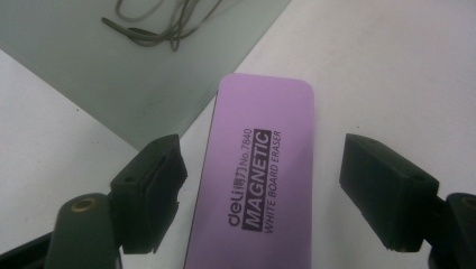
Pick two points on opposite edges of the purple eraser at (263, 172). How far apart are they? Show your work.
Physical size: about 4.9 cm
Edge pixels: (204, 171), (311, 174)
Size in the image = sqrt((311 - 204)^2 + (174 - 171)^2) = 107 px
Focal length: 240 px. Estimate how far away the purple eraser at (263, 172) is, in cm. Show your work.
Distance from the camera = focal length * physical size / size in the image = 240 * 4.9 / 107 = 11.0 cm
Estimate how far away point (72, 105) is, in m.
0.154
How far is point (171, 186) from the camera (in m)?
0.083
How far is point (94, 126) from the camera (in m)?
0.149
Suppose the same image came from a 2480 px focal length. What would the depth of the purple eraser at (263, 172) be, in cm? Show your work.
Distance from the camera = focal length * physical size / size in the image = 2480 * 4.9 / 107 = 113.6 cm
